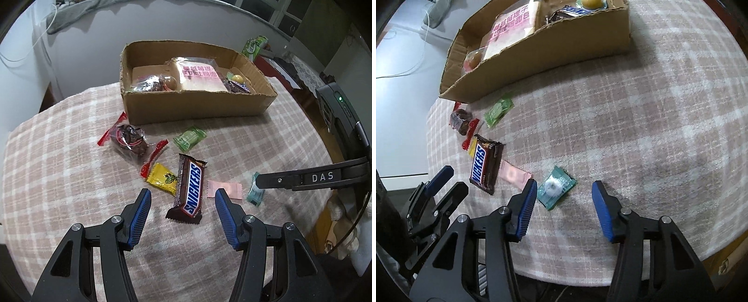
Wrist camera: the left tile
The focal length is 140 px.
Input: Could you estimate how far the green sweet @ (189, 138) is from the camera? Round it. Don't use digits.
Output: twenty centimetres
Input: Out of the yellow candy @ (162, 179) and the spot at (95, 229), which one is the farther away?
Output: the yellow candy @ (162, 179)
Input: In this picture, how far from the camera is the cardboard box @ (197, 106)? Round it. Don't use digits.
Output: nineteen centimetres
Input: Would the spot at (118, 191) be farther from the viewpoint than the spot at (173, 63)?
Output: no
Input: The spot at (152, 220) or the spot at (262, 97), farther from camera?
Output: the spot at (262, 97)
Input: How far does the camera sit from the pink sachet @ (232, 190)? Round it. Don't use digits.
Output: seventeen centimetres
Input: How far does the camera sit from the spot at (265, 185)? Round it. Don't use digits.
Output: fifteen centimetres
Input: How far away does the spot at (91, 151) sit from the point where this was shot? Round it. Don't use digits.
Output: seventeen centimetres
